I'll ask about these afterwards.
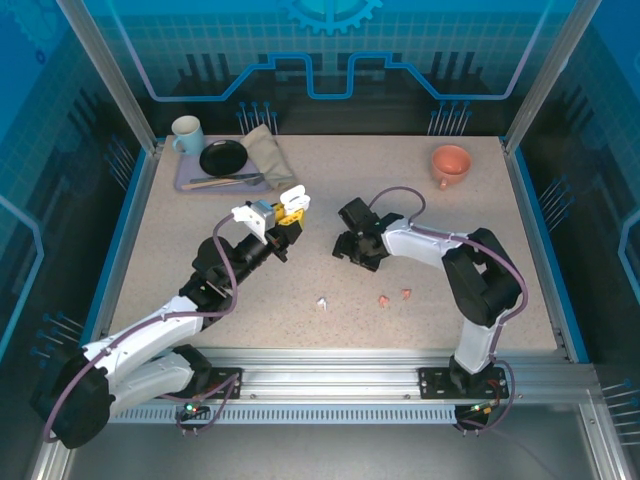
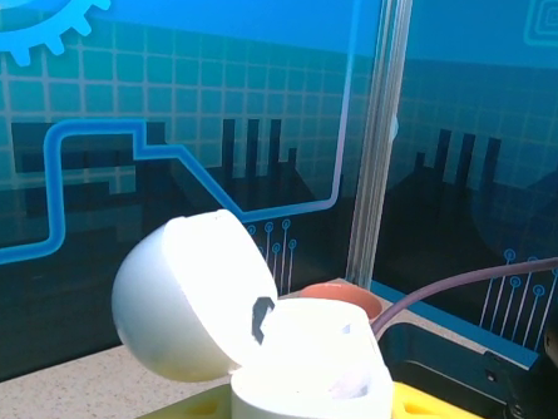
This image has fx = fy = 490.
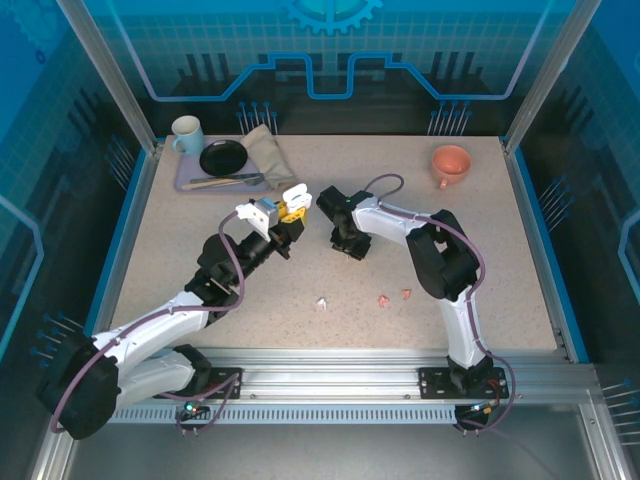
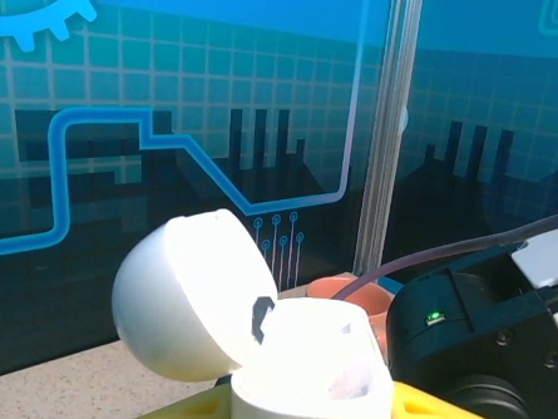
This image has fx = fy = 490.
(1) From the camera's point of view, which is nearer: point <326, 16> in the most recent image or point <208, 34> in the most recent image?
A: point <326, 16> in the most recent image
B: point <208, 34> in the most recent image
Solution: B
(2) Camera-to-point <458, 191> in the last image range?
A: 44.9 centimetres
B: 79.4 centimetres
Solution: B
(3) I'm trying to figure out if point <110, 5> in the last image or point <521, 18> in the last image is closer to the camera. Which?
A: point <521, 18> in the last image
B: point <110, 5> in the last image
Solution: B
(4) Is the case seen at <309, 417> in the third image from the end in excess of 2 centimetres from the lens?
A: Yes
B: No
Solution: A
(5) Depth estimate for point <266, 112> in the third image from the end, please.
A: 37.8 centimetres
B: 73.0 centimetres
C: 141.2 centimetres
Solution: B
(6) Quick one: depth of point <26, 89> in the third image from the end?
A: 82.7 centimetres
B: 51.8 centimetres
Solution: B
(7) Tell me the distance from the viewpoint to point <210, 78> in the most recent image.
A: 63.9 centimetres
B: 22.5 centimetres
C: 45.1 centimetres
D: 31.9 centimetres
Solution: A
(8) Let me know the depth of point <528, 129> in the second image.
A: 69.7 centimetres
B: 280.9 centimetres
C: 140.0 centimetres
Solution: A
